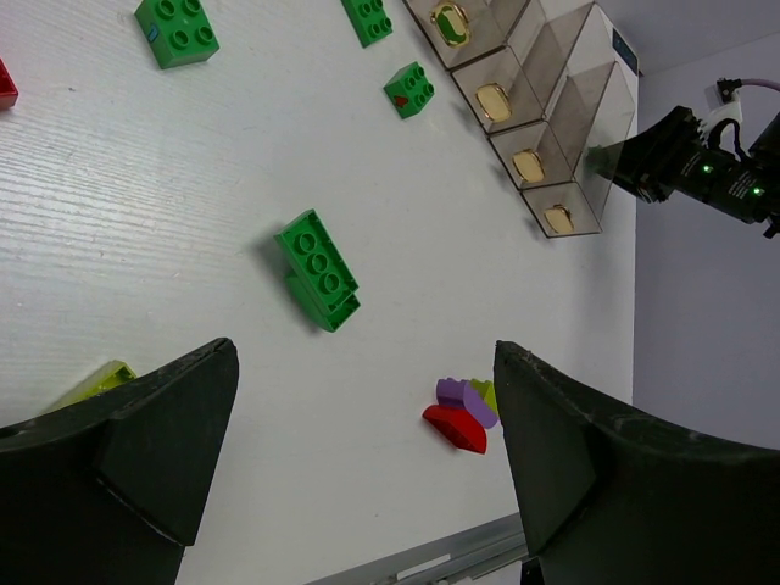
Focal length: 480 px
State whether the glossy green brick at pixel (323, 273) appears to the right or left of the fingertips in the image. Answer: Left
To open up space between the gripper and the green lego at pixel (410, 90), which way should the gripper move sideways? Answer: Left
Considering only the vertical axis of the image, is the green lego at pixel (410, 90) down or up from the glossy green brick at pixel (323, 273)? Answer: Up
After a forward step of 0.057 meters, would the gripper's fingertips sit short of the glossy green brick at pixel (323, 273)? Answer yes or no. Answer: Yes
